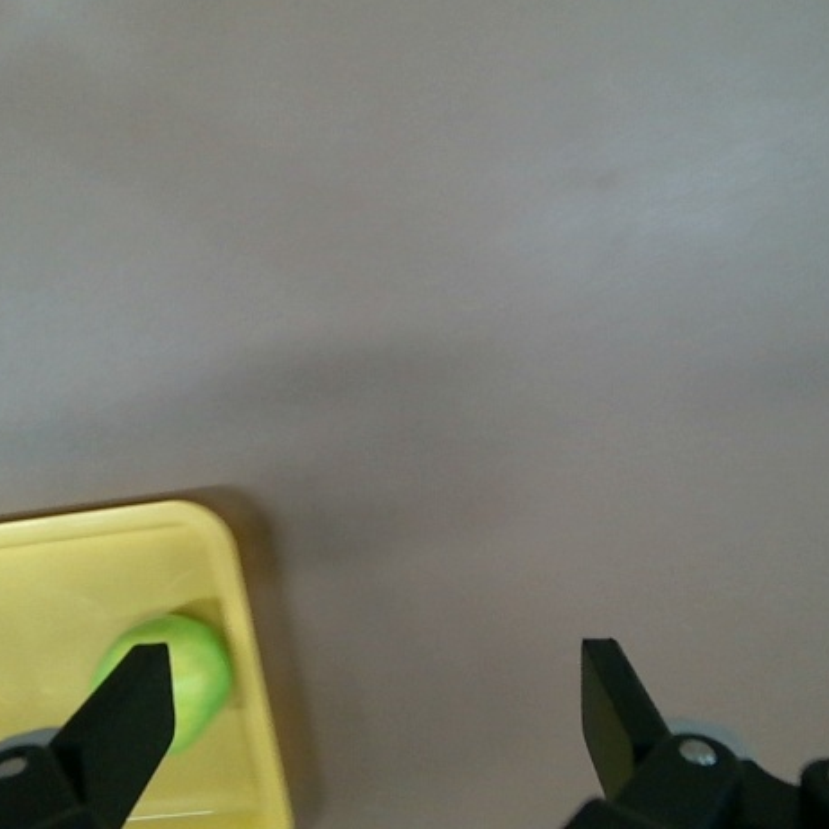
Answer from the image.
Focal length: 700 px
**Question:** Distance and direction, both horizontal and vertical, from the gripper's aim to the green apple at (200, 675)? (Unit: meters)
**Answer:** left by 0.121, down by 0.134

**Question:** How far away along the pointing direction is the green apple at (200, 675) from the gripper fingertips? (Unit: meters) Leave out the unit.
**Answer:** 0.240

